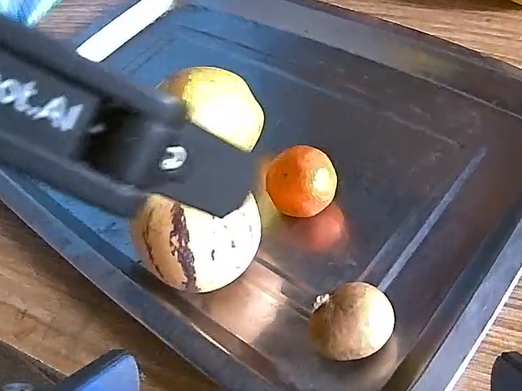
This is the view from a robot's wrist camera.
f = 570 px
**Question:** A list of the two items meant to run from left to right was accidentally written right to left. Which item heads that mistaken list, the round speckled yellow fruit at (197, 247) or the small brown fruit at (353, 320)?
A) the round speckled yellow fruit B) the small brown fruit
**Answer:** B)

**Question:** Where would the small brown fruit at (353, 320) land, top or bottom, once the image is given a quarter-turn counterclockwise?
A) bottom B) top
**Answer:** B)

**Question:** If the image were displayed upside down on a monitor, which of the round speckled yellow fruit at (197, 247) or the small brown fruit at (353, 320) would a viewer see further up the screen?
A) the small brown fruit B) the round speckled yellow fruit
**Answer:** A)

